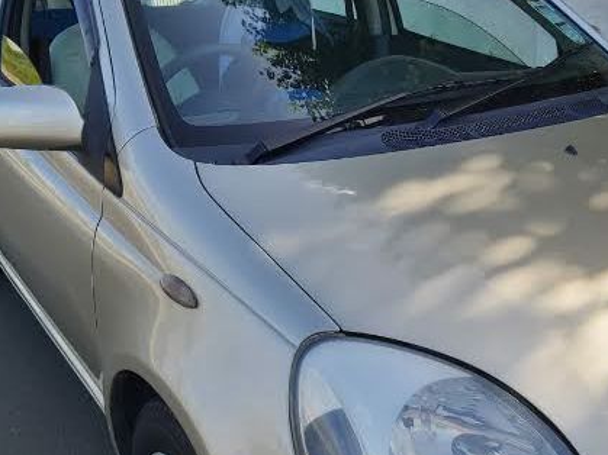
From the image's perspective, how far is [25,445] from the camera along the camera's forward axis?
3.21 metres

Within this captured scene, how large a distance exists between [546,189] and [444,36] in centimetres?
104

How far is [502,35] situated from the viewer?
2938 mm

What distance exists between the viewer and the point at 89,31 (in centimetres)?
253

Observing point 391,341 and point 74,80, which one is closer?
point 391,341

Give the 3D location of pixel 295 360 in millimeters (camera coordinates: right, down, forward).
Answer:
(-16, 241, 1654)

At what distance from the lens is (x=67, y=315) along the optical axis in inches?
107

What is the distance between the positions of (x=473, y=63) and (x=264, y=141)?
88cm

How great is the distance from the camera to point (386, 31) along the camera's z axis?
2.95 meters

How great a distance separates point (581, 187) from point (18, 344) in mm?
2729

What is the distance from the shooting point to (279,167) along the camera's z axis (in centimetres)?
213

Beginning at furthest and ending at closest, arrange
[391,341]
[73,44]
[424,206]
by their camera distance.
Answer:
[73,44] → [424,206] → [391,341]

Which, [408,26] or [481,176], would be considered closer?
[481,176]

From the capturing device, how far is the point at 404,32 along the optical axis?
9.76 ft

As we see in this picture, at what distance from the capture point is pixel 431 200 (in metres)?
2.00

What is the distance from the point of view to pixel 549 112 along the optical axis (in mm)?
2469

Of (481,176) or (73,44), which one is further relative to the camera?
(73,44)

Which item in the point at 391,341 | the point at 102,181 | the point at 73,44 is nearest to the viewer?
the point at 391,341

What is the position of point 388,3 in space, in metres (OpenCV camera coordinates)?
(0.28, -0.75, 3.07)

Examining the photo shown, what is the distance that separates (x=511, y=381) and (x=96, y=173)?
1.27 meters

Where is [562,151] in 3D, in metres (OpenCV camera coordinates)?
(0.63, -0.19, 2.24)

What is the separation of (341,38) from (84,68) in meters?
0.77

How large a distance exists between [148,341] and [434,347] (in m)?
0.69
